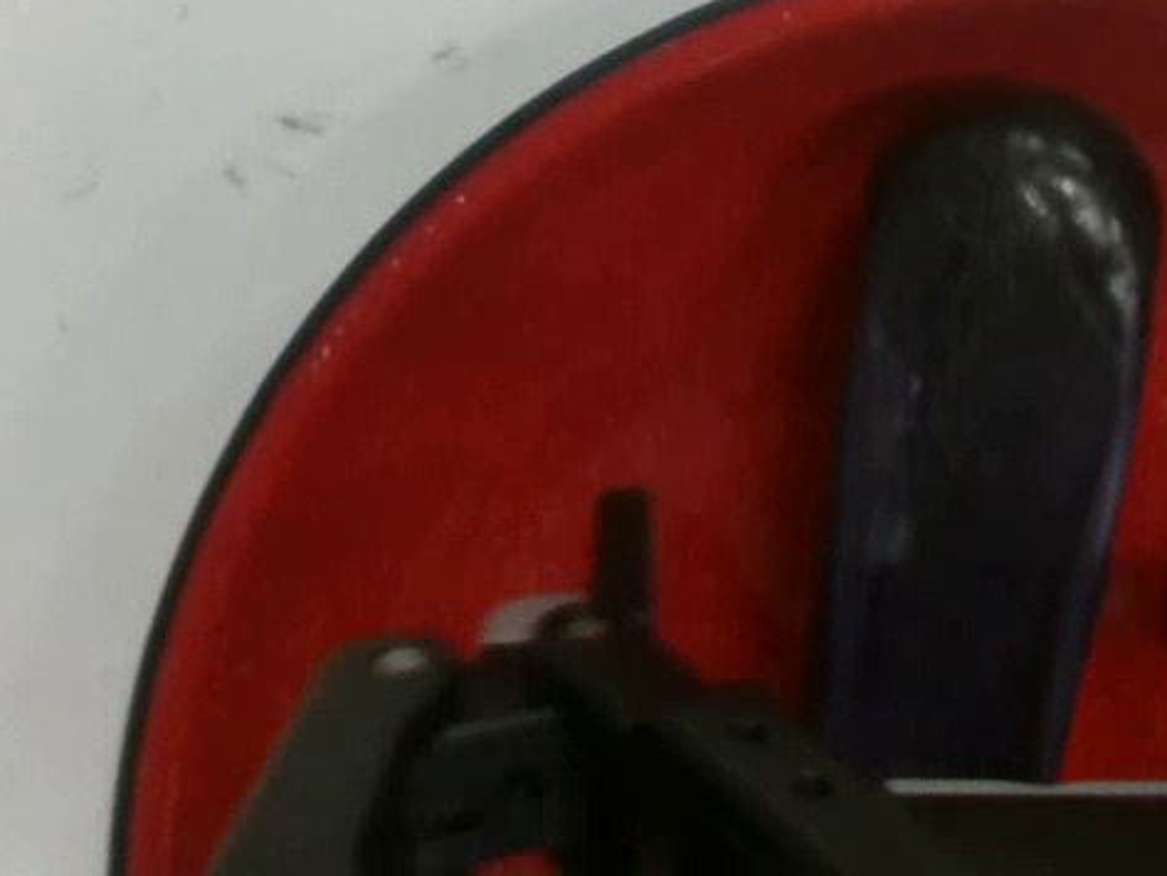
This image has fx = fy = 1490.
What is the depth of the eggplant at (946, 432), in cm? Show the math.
Actual span: about 3.5 cm
Opposite edges: (843, 420), (1132, 455)
Apparent span = sqrt((1132 - 843)^2 + (455 - 420)^2) = 291 px
Depth = focal length * actual span / apparent span = 1490 * 3.5 / 291 = 17.9 cm
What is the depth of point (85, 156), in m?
0.246
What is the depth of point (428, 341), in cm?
20.7
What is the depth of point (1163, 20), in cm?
19.3
